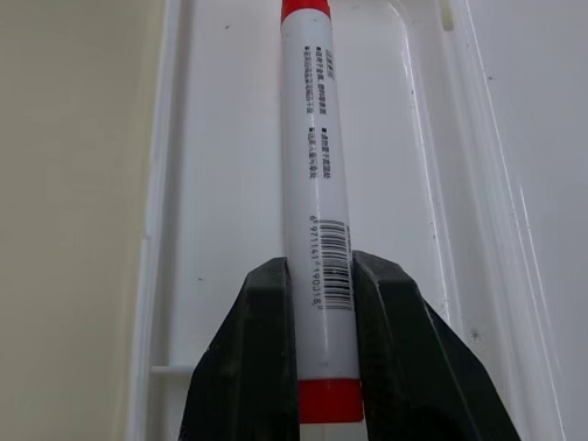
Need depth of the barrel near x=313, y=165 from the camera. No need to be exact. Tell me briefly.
About 10 centimetres from the camera.
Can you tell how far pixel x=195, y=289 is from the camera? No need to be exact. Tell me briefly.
Estimated at 11 centimetres.
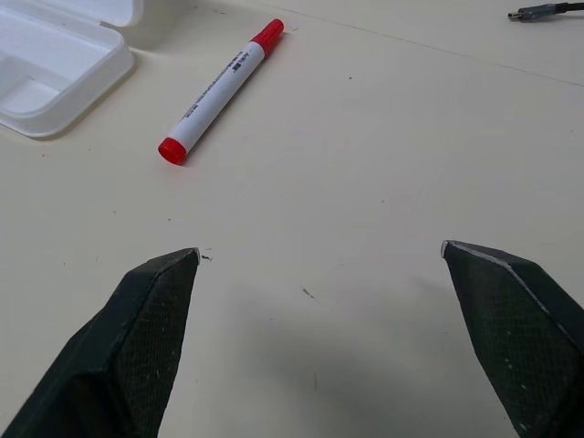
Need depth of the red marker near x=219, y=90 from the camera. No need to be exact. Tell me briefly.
About 20 centimetres from the camera.
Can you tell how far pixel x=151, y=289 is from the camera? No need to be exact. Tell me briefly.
Estimated at 7 centimetres.
